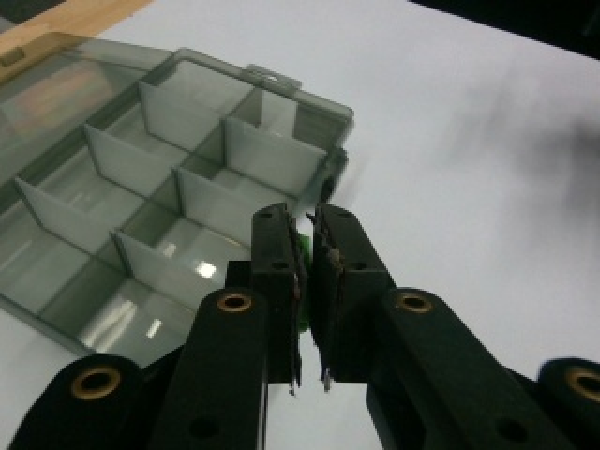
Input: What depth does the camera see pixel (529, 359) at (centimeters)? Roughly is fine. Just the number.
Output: 22
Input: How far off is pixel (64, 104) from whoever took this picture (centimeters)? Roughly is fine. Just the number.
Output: 28
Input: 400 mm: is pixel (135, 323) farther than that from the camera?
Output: no
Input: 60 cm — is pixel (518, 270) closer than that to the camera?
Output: yes
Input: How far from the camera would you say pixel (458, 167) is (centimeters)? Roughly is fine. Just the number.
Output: 30
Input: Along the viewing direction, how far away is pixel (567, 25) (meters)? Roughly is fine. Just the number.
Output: 0.47
